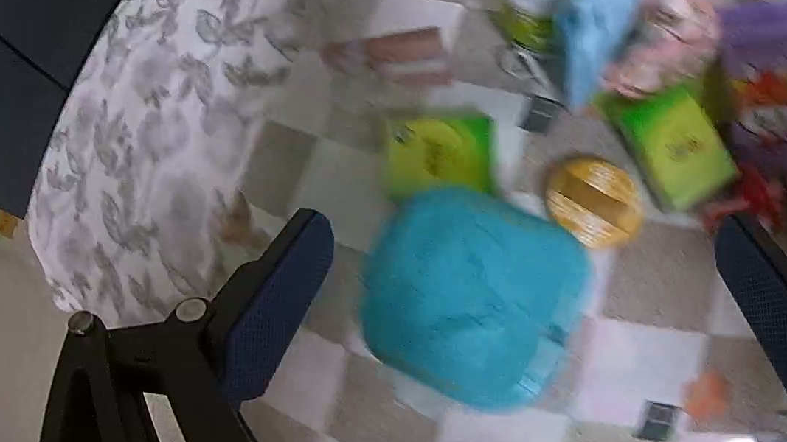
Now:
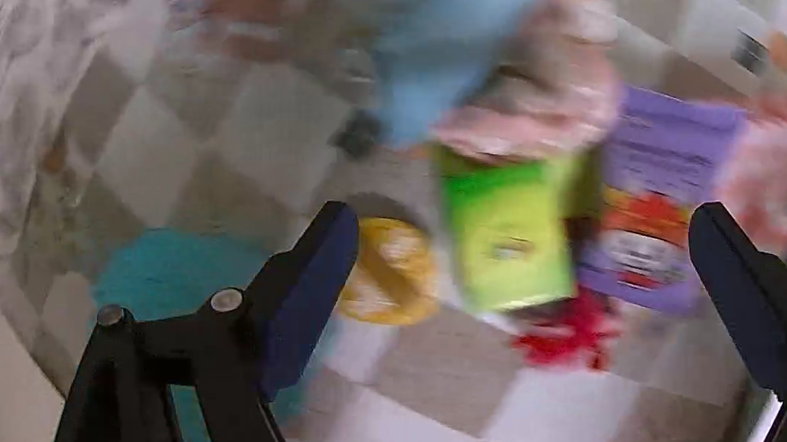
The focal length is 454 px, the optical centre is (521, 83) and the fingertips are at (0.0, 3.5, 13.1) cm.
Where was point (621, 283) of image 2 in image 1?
[765, 151]
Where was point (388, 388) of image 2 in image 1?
[620, 311]
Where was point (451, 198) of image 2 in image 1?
[629, 128]
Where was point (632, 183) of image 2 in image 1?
[749, 72]
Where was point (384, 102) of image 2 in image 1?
[554, 83]
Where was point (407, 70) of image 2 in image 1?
[576, 40]
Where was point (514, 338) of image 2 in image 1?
[705, 226]
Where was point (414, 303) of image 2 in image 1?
[627, 220]
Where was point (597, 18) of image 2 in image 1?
out of view
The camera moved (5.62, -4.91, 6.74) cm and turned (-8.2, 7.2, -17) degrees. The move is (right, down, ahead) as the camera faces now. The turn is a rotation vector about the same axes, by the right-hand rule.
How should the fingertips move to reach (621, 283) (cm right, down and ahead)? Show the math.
Same point in image 1: (765, 151)
Lens distortion: noticeable, but triangulation still works here
Without the rotation = (765, 151) rotated by (8.2, -7.2, 17) degrees = (674, 140)
Disparity in y = 140 - 283 = -143 px
Pixels from centre = 140 - 83 = 57 px
Depth = (focal length * move down - pixels from centre * move ahead) / disparity = (454 * (-4.91) - 57 * 6.74) / (-143) = (-2229.14 - 384.18) / (-143) = -2613.32 / (-143) = 18.3 cm
Right of the camera ≈ 4.4 cm
Down from the camera ≈ 8.8 cm
From the fingertips = (right, down, depth) - fingertips = (4.4, 8.8, 18.3) - (0.0, 3.5, 13.1) = (4.4, 5.3, 5.2) cm
Between the fingers? no
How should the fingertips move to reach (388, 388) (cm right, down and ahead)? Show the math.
Same point in image 1: (620, 311)
Lens distortion: too large to triangulate
Depth by eye ≈ 17.7 cm
Right of the camera ≈ -6.5 cm
Down from the camera ≈ 14.8 cm
From the fingertips = (right, down, depth) - fingertips = (-6.5, 14.8, 17.7) - (0.0, 3.5, 13.1) = (-6.5, 11.3, 4.6) cm
Between the fingers? no
